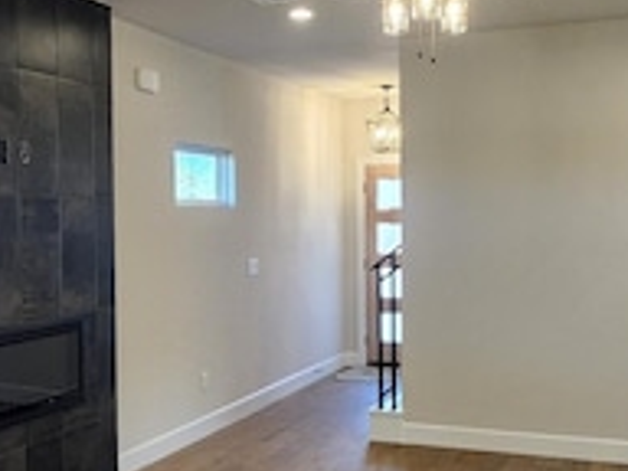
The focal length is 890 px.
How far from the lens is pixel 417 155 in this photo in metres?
5.58

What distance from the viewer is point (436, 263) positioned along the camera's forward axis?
18.2ft

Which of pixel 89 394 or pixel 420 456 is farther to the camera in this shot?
pixel 420 456

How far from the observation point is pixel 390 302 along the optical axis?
27.5ft

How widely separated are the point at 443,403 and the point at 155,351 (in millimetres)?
1812

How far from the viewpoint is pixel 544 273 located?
532 cm

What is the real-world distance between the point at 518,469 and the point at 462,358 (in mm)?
772

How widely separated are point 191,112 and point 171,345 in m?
1.48

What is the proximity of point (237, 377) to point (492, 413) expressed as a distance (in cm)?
185

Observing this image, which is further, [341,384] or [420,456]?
[341,384]

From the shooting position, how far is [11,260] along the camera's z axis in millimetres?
3935

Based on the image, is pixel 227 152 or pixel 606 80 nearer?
pixel 606 80

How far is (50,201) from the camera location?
13.8ft

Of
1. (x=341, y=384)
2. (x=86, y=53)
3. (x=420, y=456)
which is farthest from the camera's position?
(x=341, y=384)

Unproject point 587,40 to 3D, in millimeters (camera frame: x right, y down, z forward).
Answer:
(1582, -1121, 5196)

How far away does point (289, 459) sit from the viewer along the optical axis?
5.26m

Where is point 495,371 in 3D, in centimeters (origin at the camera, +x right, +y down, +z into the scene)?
(111, 83, 543)

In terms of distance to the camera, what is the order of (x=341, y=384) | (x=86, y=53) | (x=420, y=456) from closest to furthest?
(x=86, y=53), (x=420, y=456), (x=341, y=384)

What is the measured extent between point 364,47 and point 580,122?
1.45 m

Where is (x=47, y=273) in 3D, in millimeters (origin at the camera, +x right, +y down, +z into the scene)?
(-1252, 180, 4180)

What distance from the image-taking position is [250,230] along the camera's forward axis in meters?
6.50

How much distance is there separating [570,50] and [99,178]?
2.79 m

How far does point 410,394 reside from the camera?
561cm
